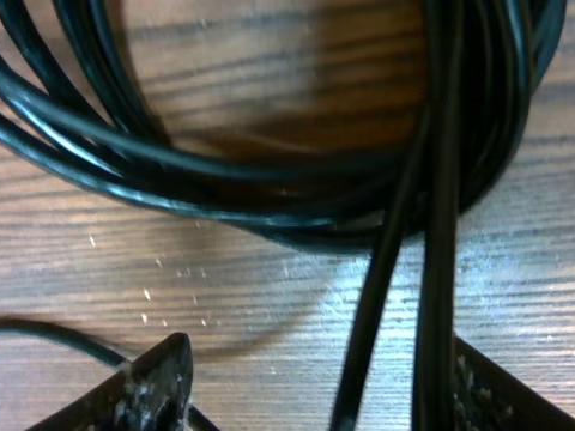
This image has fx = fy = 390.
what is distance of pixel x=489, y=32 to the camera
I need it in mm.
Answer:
71 mm
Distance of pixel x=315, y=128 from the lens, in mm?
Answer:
90 mm
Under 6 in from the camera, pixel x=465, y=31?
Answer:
yes
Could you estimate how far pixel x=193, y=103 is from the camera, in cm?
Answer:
9.3 cm
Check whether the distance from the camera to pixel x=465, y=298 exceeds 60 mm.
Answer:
yes
